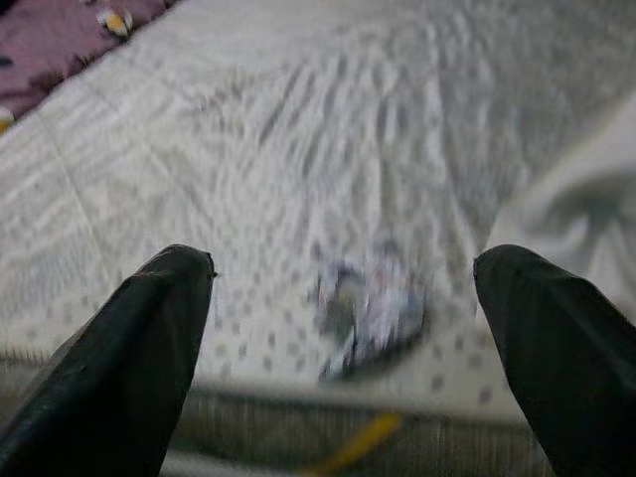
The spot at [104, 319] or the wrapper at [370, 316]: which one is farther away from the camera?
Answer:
wrapper at [370, 316]
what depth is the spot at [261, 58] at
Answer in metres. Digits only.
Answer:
0.707
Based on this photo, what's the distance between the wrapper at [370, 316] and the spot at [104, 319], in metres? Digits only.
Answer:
0.209
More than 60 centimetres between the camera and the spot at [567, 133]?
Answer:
No.
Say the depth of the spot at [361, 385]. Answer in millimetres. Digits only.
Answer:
248
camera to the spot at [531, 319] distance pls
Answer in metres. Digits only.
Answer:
0.079
